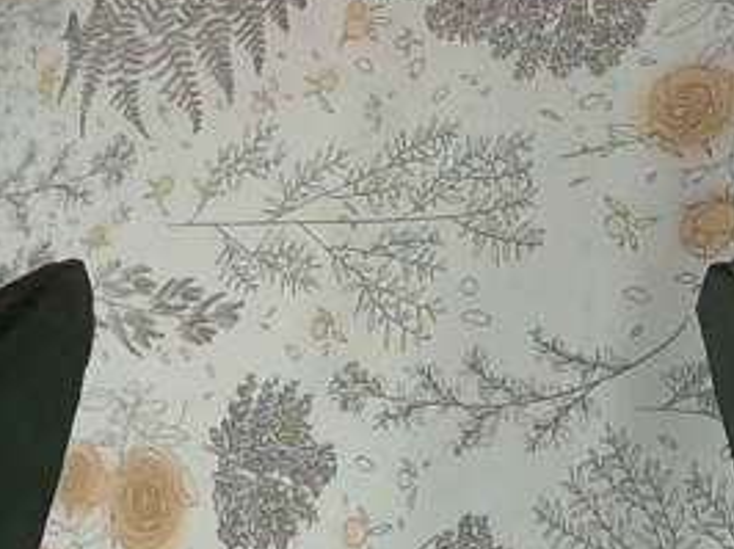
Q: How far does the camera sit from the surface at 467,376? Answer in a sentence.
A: The distance from the camera to the surface at 467,376 is 36.3 cm.
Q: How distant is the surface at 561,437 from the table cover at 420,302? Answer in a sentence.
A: The real-world distance between the table cover at 420,302 and the surface at 561,437 is approximately 6.9 cm.
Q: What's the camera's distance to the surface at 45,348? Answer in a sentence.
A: Measured from the camera, the surface at 45,348 is 13.4 cm away.
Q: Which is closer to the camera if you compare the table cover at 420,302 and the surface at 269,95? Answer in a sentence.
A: Between the table cover at 420,302 and the surface at 269,95, the one closer to the camera is the table cover at 420,302.
